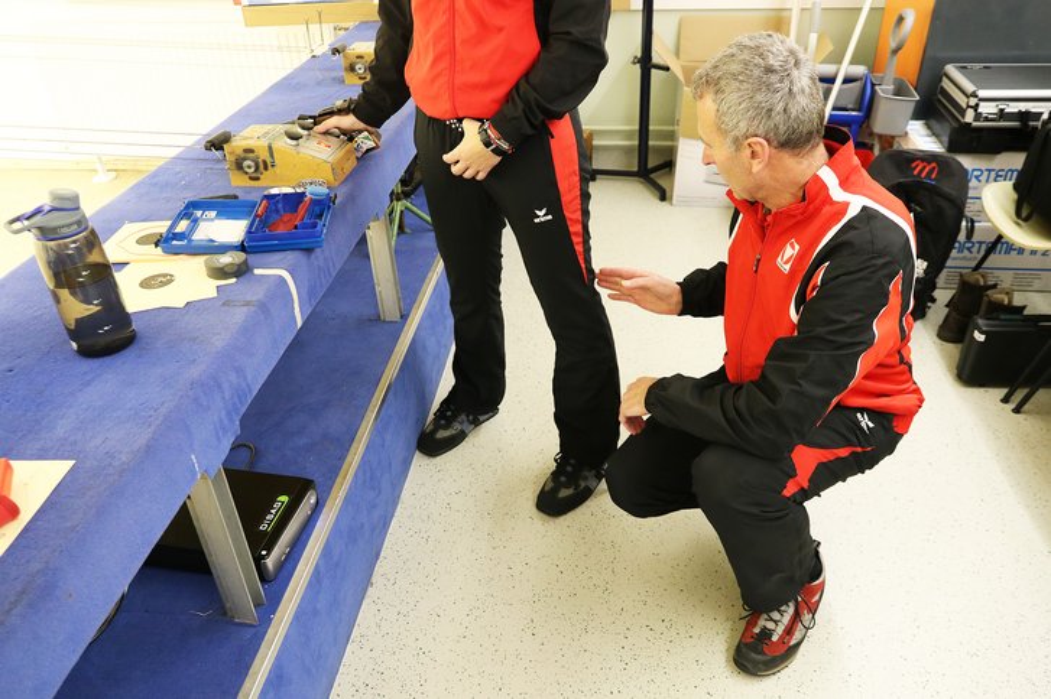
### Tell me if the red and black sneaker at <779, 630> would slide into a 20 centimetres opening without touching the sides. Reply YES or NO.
YES

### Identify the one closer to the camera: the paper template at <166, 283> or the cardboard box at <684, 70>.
the paper template

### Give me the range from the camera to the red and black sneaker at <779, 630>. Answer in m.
approximately 2.149 metres

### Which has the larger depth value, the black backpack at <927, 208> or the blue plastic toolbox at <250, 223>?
the black backpack

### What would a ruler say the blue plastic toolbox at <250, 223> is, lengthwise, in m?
approximately 0.313 metres

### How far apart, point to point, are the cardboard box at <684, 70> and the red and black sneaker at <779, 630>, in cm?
approximately 233.1 centimetres

